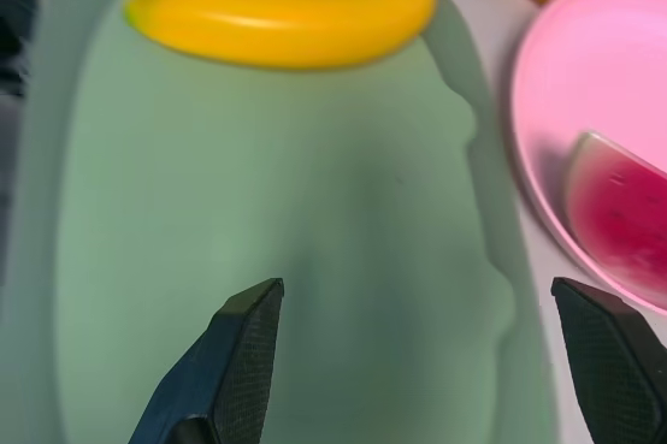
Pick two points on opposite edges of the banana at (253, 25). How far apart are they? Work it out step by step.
Physical span ~ 14.8 cm
Edge pixels: (137, 29), (429, 20)
Apparent span = sqrt((429 - 137)**2 + (29 - 20)**2) = 292 px
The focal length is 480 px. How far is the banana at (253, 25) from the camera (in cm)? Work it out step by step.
Distance from the camera = focal length * physical span / apparent span = 480 * 14.8 / 292 = 24.3 cm
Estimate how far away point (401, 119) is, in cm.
25.3
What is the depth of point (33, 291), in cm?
19.0
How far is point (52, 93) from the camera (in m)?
0.215
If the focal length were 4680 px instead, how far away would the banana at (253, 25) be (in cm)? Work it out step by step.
Distance from the camera = focal length * physical span / apparent span = 4680 * 14.8 / 292 = 237.2 cm
